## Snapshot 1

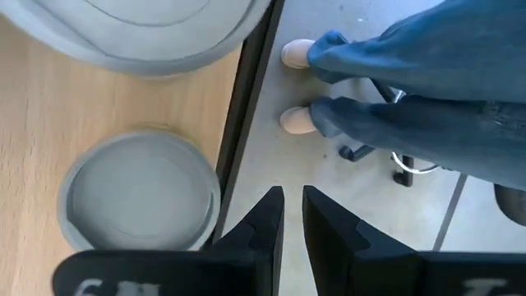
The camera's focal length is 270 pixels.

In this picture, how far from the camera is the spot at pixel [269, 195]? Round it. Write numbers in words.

nine centimetres

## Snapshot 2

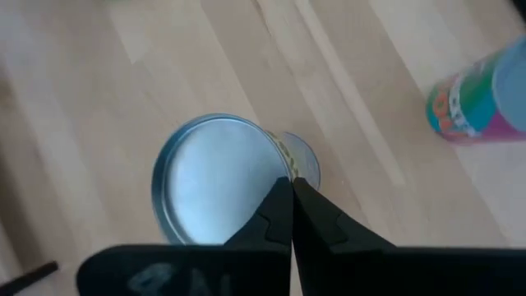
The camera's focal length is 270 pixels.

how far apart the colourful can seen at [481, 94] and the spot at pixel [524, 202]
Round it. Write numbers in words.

twelve centimetres

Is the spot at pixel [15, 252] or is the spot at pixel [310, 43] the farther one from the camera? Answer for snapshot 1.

the spot at pixel [310, 43]

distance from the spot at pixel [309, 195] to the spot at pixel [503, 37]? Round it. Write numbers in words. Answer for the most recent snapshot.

twenty-six centimetres

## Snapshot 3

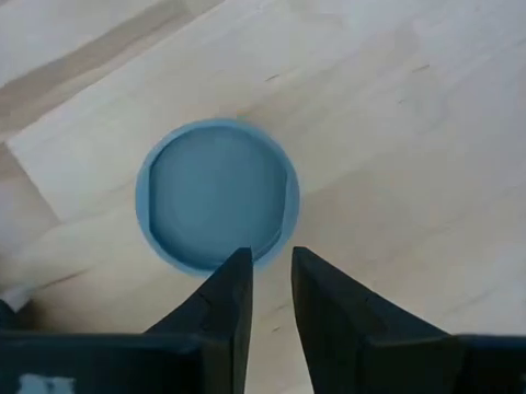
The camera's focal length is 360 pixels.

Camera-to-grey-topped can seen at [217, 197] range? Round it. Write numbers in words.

fifteen centimetres

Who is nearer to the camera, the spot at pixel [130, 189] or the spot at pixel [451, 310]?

the spot at pixel [130, 189]

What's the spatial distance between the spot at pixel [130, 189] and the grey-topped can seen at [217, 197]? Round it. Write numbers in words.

five centimetres

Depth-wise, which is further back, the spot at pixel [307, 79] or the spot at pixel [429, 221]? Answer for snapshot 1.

the spot at pixel [429, 221]

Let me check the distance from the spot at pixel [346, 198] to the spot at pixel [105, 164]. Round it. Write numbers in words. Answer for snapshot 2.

twenty-five centimetres

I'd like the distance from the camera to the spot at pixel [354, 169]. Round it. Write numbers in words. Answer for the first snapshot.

one hundred thirty centimetres

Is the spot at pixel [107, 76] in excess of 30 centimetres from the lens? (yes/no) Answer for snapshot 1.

no

